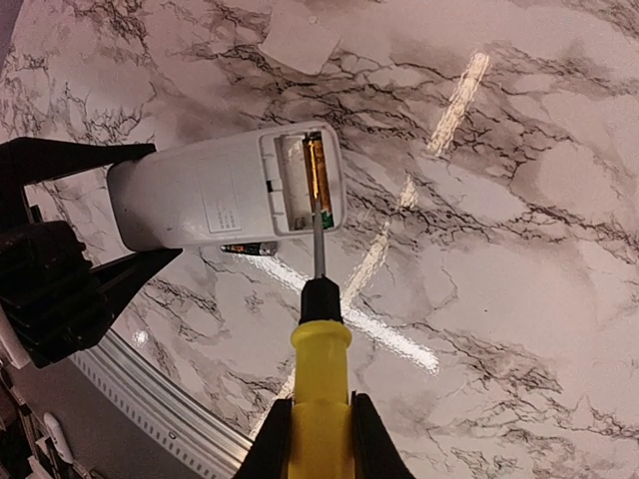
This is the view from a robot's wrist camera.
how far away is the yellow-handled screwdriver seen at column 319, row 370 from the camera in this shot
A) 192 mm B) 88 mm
B)
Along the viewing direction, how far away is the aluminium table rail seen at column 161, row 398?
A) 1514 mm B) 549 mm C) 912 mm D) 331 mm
D)
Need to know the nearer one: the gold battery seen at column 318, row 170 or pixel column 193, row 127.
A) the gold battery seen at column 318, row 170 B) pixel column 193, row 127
A)
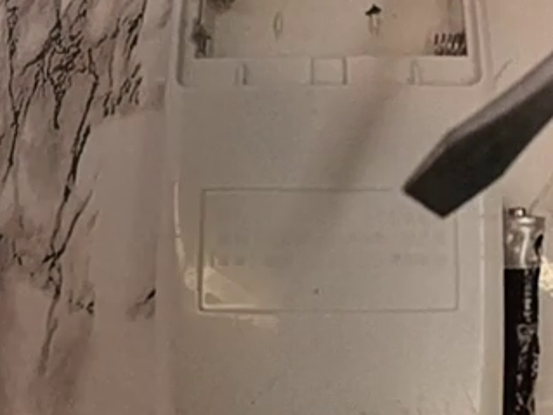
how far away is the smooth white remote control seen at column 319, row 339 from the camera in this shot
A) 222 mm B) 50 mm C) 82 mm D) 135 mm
C)
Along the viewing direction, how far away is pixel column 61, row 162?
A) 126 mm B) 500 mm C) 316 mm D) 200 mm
A)
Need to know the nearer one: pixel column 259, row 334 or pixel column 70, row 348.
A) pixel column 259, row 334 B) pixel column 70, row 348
A)
